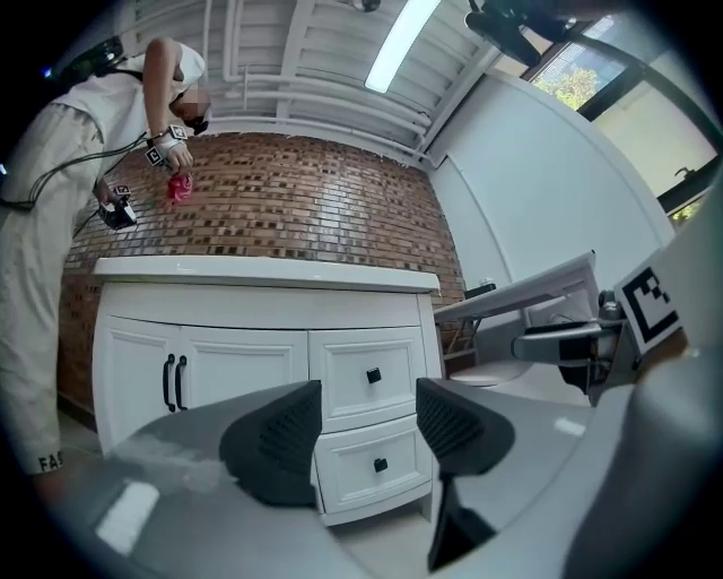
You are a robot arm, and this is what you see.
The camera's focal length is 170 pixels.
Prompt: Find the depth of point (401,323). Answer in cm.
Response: It's 42.3 cm away.

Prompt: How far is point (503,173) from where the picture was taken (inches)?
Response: I'd say 32.2 in.

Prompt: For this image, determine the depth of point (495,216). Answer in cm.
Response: Approximately 92.2 cm.

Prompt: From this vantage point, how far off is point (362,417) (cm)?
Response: That's 32.1 cm.

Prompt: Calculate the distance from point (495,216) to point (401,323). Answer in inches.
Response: About 43.3 in.

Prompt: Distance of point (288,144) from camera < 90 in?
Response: Yes

